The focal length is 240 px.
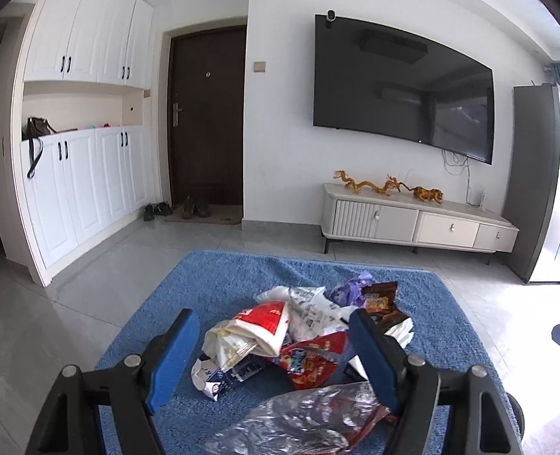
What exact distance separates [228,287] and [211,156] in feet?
7.09

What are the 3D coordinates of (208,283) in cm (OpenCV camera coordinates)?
(-13.4, 10.3, 42.7)

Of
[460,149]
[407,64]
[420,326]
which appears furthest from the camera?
[460,149]

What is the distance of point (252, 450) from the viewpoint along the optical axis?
12.0cm

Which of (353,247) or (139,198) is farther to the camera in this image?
(139,198)

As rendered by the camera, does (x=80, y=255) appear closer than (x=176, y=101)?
Yes

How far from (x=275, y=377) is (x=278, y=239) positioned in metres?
1.52

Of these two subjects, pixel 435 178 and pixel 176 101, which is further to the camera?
pixel 176 101

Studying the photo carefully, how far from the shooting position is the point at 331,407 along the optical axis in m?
0.17

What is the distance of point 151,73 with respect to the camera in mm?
1845

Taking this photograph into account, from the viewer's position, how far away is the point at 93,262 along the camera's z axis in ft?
4.49

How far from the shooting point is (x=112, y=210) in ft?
5.71

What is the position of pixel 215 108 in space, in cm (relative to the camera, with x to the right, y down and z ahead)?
(-62.8, -119.4, 214.1)

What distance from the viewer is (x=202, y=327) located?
322 mm

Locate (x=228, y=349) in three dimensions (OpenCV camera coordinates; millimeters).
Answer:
(-50, 119, 212)

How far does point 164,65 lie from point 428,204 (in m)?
2.75

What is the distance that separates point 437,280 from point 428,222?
3.957ft

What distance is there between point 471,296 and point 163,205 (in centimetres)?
272.1

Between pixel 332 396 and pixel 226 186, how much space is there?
2379mm

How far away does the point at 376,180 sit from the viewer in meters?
1.64

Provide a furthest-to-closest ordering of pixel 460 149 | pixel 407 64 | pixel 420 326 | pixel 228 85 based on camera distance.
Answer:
pixel 228 85
pixel 460 149
pixel 407 64
pixel 420 326

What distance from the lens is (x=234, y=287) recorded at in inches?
16.63

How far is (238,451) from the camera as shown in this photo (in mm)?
114
